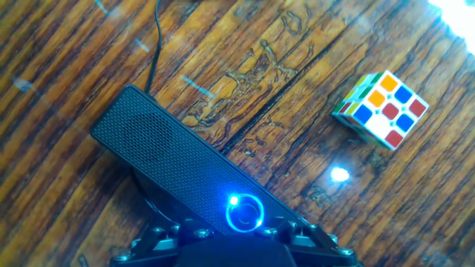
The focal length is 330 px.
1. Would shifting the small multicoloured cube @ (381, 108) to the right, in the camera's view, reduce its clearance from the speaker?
no
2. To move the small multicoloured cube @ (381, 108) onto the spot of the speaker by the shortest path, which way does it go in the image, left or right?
left
